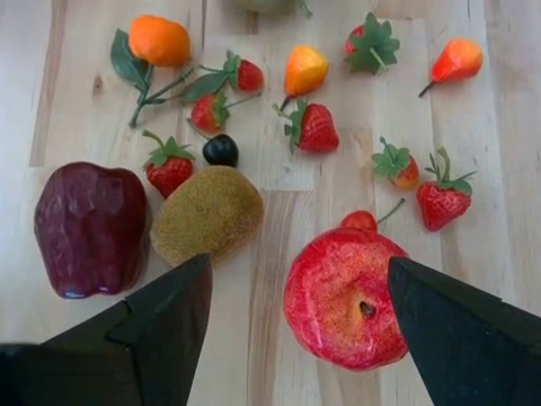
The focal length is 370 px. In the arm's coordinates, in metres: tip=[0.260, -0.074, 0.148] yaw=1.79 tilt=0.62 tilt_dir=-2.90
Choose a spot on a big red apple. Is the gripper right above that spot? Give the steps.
Big red apple: pixel (342, 296)
Where the gripper would land: (290, 287)
Offset right in the image ≈ 0.026 m
Offset up in the image ≈ -0.005 m
Image right, in the arm's axes = (cos(yaw), sin(yaw)) = (cos(1.79), sin(1.79)) = (-0.217, 0.976)
Image up, in the arm's axes = (-sin(yaw), cos(yaw)) = (-0.976, -0.217)
Move = offset right × image right + offset up × image up = 0.026 × (-0.217, 0.976) + (-0.005) × (-0.976, -0.217) = (-0.001, 0.026) m
New position = tip + move = (0.260, -0.074) + (-0.001, 0.026) = (0.259, -0.048) m
Distance to move = √((-0.001)² + 0.026²) = 0.026 m
Lined up (within 0.02 m)? 0.026 ≥ 0.02, so no
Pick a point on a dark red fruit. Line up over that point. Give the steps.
Dark red fruit: pixel (89, 226)
Where the gripper would land: (290, 287)
Offset right in the image ≈ -0.113 m
Offset up in the image ≈ 0.034 m
Image right, in the arm's axes = (cos(yaw), sin(yaw)) = (cos(1.79), sin(1.79)) = (-0.217, 0.976)
Image up, in the arm's axes = (-sin(yaw), cos(yaw)) = (-0.976, -0.217)
Move = offset right × image right + offset up × image up = -0.113 × (-0.217, 0.976) + 0.034 × (-0.976, -0.217) = (-0.009, -0.118) m
New position = tip + move = (0.260, -0.074) + (-0.009, -0.118) = (0.251, -0.192) m
Distance to move = √((-0.009)² + (-0.118)²) = 0.118 m
Lined up before the move (within 0.02 m)? 0.118 ≥ 0.02, so no
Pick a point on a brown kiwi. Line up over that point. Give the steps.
Brown kiwi: pixel (205, 214)
Where the gripper would land: (290, 287)
Offset right in the image ≈ -0.048 m
Offset up in the image ≈ 0.041 m
Image right, in the arm's axes = (cos(yaw), sin(yaw)) = (cos(1.79), sin(1.79)) = (-0.217, 0.976)
Image up, in the arm's axes = (-sin(yaw), cos(yaw)) = (-0.976, -0.217)
Move = offset right × image right + offset up × image up = -0.048 × (-0.217, 0.976) + 0.041 × (-0.976, -0.217) = (-0.030, -0.056) m
New position = tip + move = (0.260, -0.074) + (-0.030, -0.056) = (0.230, -0.130) m
Distance to move = √((-0.030)² + (-0.056)²) = 0.064 m
Lined up before the move (within 0.02 m)? 0.064 ≥ 0.02, so no
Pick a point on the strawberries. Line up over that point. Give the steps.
Strawberries: pixel (312, 128)
Where the gripper would land: (290, 287)
Offset right in the image ≈ 0.017 m
Offset up in the image ≈ 0.105 m
Image right, in the arm's axes = (cos(yaw), sin(yaw)) = (cos(1.79), sin(1.79)) = (-0.217, 0.976)
Image up, in the arm's axes = (-sin(yaw), cos(yaw)) = (-0.976, -0.217)
Move = offset right × image right + offset up × image up = 0.017 × (-0.217, 0.976) + 0.105 × (-0.976, -0.217) = (-0.106, -0.006) m
New position = tip + move = (0.260, -0.074) + (-0.106, -0.006) = (0.154, -0.080) m
Distance to move = √((-0.106)² + (-0.006)²) = 0.106 m
Lined up before the move (within 0.02 m)? 0.106 ≥ 0.02, so no
